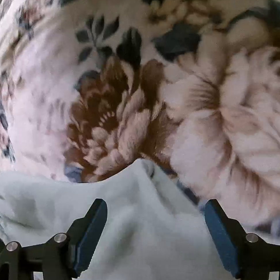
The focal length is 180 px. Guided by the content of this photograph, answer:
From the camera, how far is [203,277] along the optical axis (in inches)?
3.67

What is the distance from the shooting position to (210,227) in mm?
90

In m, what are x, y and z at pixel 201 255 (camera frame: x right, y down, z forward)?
(0.044, 0.084, 0.103)

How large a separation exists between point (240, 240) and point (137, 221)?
9.1cm

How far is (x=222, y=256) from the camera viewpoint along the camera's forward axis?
0.219 feet

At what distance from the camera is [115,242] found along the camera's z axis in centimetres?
12.8

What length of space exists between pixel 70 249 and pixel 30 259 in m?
0.02

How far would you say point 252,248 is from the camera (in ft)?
0.18

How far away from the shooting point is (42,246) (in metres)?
0.06

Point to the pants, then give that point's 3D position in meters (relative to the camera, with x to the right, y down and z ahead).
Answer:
(151, 248), at (0.007, 0.085, 0.120)

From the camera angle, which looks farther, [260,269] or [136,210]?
[136,210]

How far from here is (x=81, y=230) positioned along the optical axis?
2.92 inches

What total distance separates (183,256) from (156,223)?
0.115 ft

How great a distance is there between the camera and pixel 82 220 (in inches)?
3.27

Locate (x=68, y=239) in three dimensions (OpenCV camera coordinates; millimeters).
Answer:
(-34, 44, 67)

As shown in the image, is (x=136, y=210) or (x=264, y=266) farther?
(x=136, y=210)

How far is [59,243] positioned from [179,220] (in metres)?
0.09

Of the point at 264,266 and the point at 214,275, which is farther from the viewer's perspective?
the point at 214,275
